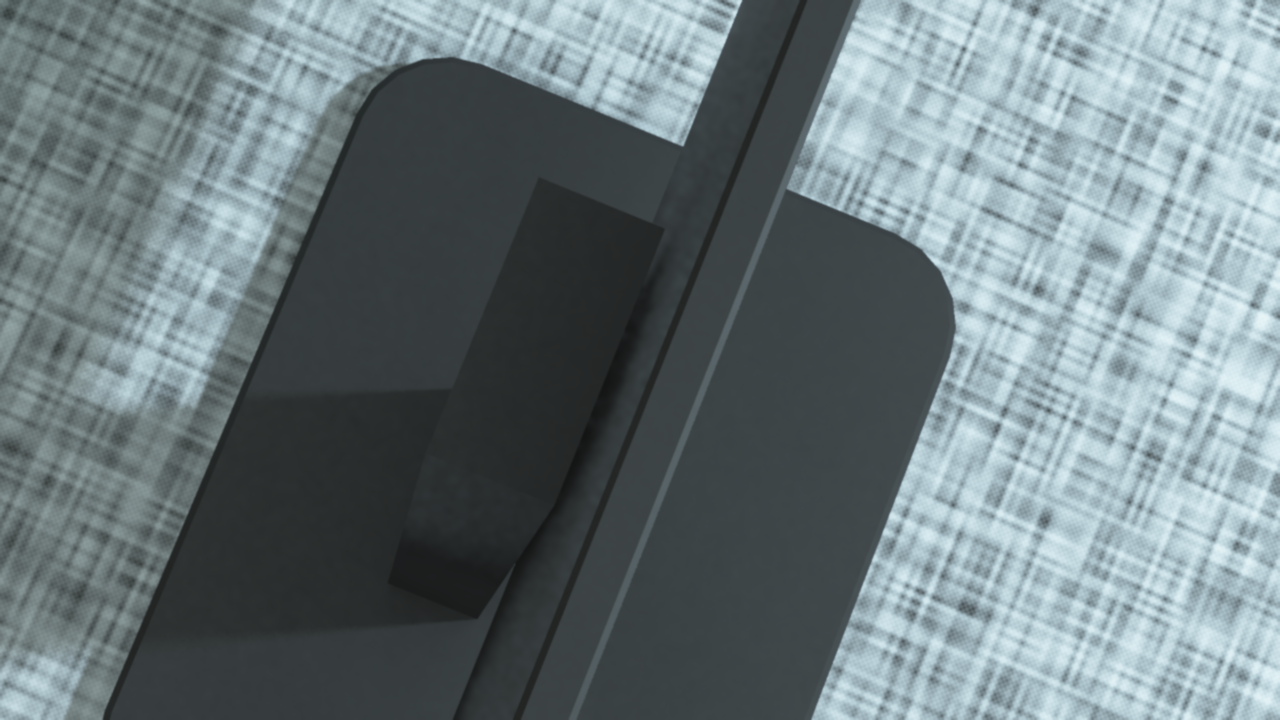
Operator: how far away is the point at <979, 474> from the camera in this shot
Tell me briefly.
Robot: Estimated at 90.7 cm.
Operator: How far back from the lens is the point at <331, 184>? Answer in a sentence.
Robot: The camera is 89.2 cm from the point at <331, 184>.
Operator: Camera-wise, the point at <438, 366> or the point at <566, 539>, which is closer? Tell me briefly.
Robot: Should be the point at <566, 539>.
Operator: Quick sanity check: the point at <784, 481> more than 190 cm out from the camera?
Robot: No.
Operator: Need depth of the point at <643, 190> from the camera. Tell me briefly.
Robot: About 89.9 cm.
